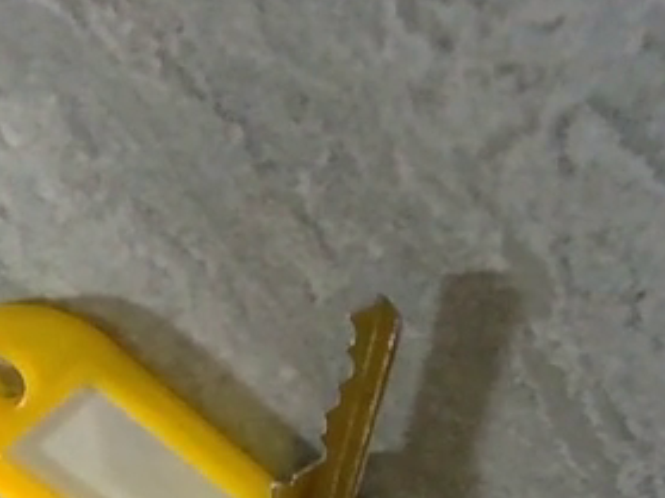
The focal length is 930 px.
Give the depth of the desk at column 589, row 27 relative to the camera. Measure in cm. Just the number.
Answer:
6.4
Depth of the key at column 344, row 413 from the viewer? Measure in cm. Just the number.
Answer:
8.3
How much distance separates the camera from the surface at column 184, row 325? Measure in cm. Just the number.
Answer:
8.1
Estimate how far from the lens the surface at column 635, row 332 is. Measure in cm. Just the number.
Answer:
7.6
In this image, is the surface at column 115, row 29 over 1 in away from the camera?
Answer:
yes
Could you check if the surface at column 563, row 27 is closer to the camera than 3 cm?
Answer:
no
